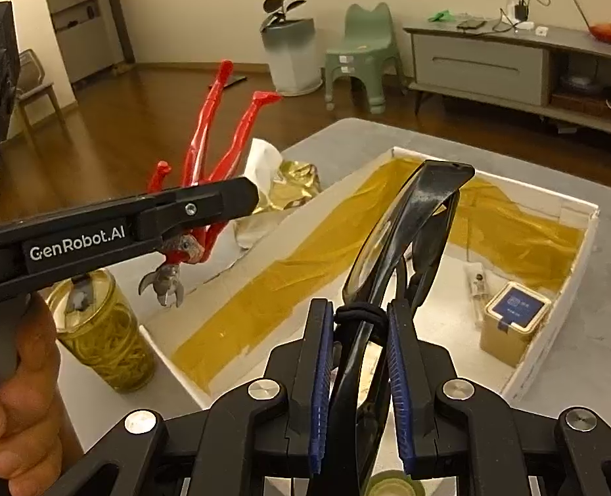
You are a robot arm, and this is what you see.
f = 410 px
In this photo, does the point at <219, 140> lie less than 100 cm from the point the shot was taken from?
no

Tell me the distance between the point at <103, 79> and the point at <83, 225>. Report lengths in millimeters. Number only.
5959

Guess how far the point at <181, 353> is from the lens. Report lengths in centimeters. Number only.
30.3

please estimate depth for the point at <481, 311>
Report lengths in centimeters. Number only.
36.1

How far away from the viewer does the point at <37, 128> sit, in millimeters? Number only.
3480

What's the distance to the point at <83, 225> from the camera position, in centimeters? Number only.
10.9

